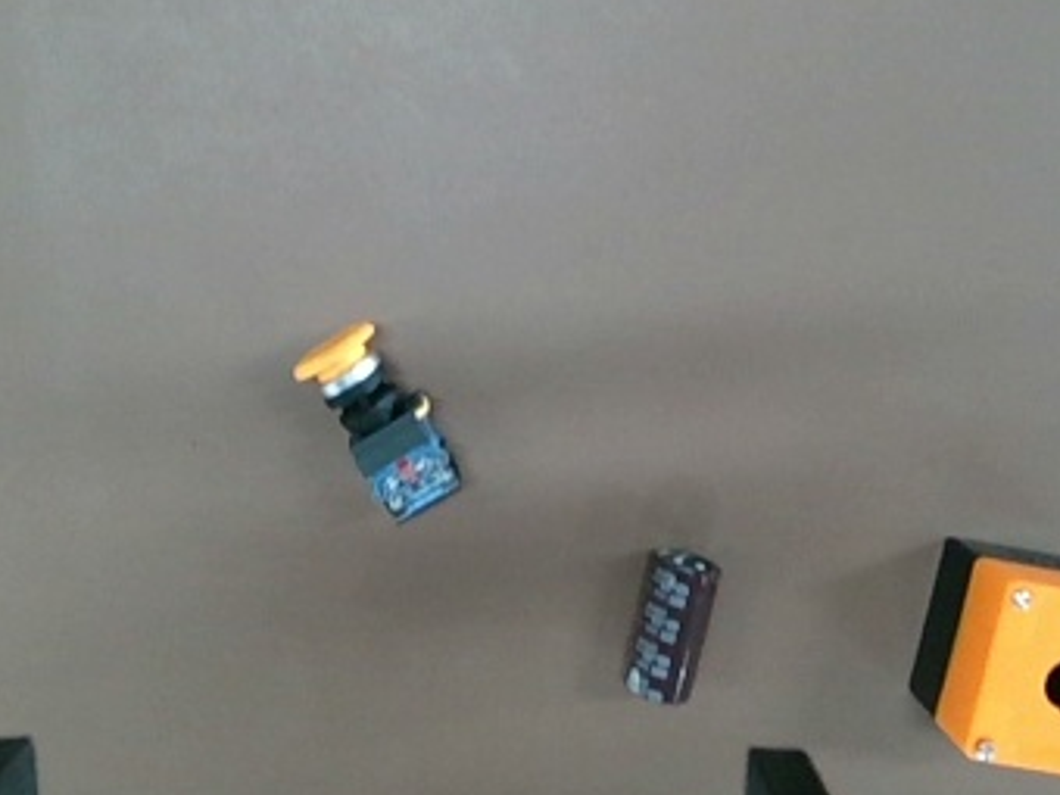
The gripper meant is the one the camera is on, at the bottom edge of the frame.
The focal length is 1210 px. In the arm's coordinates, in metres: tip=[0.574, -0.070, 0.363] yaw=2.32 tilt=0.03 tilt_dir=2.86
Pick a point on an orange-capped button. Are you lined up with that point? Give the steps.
Orange-capped button: pixel (378, 422)
Going straight down, the gripper lands at: (428, 396)
Error right in the image ≈ -0.021 m
Error up in the image ≈ -0.009 m
Image right, in the arm's axes = (cos(yaw), sin(yaw)) = (cos(2.32), sin(2.32)) = (-0.681, 0.732)
Image up, in the arm's axes = (-sin(yaw), cos(yaw)) = (-0.732, -0.681)
Move = error right * image right + error up * image up = -0.021 * (-0.681, 0.732) + (-0.009) * (-0.732, -0.681) = (0.021, -0.009) m
Target = tip + move = (0.574, -0.070) + (0.021, -0.009) = (0.595, -0.079) m
Distance to move = sqrt(0.021^2 + (-0.009)^2) = 0.023 m
Lined up (within 0.02 m)? 0.023 >= 0.02, so no
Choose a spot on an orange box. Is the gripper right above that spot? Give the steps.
Orange box: pixel (1042, 665)
Going straight down, the gripper lands at: (428, 396)
Error right in the image ≈ 0.247 m
Error up in the image ≈ -0.110 m
Image right, in the arm's axes = (cos(yaw), sin(yaw)) = (cos(2.32), sin(2.32)) = (-0.681, 0.732)
Image up, in the arm's axes = (-sin(yaw), cos(yaw)) = (-0.732, -0.681)
Move = error right * image right + error up * image up = 0.247 * (-0.681, 0.732) + (-0.110) * (-0.732, -0.681) = (-0.088, 0.256) m
Target = tip + move = (0.574, -0.070) + (-0.088, 0.256) = (0.486, 0.186) m
Distance to move = sqrt((-0.088)^2 + 0.256^2) = 0.271 m
Lined up (within 0.02 m)? 0.271 >= 0.02, so no
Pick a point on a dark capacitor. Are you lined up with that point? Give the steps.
Dark capacitor: pixel (674, 618)
Going straight down, the gripper lands at: (428, 396)
Error right in the image ≈ 0.103 m
Error up in the image ≈ -0.098 m
Image right, in the arm's axes = (cos(yaw), sin(yaw)) = (cos(2.32), sin(2.32)) = (-0.681, 0.732)
Image up, in the arm's axes = (-sin(yaw), cos(yaw)) = (-0.732, -0.681)
Move = error right * image right + error up * image up = 0.103 * (-0.681, 0.732) + (-0.098) * (-0.732, -0.681) = (0.002, 0.142) m
Target = tip + move = (0.574, -0.070) + (0.002, 0.142) = (0.576, 0.072) m
Distance to move = sqrt(0.002^2 + 0.142^2) = 0.142 m
Lined up (within 0.02 m)? 0.142 >= 0.02, so no
